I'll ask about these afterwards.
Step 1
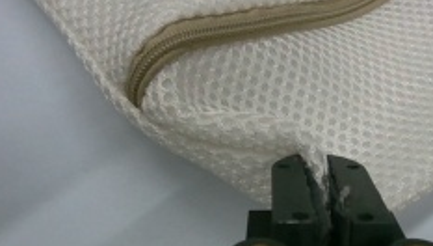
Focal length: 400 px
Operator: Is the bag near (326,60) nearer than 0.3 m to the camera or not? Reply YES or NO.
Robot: YES
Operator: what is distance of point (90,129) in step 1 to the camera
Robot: 0.149 m
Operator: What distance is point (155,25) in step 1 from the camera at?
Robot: 0.146 m
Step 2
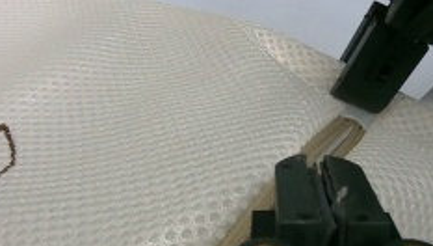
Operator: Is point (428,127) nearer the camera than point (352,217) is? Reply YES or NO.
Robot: NO
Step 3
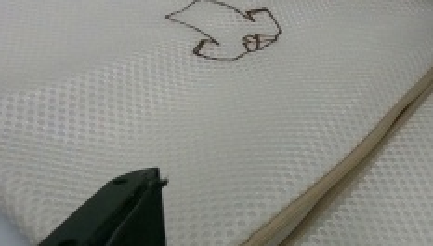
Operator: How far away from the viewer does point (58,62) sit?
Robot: 0.238 m
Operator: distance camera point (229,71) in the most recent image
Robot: 0.235 m
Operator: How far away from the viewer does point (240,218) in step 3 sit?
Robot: 0.157 m
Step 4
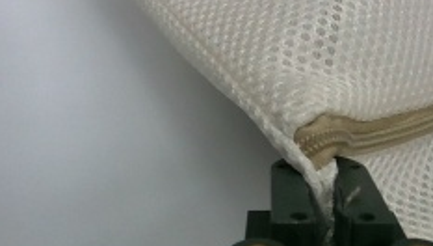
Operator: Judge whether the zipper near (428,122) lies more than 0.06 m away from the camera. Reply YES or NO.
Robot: YES
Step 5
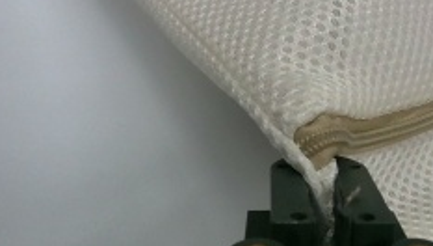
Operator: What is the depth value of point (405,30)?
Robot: 0.160 m
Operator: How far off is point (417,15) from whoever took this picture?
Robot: 0.163 m
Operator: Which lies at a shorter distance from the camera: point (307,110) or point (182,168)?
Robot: point (307,110)
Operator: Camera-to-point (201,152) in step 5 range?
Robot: 0.202 m
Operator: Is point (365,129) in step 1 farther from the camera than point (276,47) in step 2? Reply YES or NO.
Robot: NO
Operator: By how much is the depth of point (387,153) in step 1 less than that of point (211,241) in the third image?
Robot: 0.031 m
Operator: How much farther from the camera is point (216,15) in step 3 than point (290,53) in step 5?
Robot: 0.142 m
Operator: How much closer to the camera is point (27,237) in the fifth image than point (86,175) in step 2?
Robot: 0.033 m
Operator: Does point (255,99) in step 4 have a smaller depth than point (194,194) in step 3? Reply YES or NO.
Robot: YES
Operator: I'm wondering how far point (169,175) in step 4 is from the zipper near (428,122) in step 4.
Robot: 0.114 m
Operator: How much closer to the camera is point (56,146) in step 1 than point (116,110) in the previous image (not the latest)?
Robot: 0.066 m
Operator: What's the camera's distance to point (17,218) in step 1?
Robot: 0.134 m
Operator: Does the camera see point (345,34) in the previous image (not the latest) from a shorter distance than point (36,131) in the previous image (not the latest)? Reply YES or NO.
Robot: YES
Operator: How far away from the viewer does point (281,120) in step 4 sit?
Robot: 0.105 m
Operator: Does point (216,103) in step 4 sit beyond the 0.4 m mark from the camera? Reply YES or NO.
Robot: NO
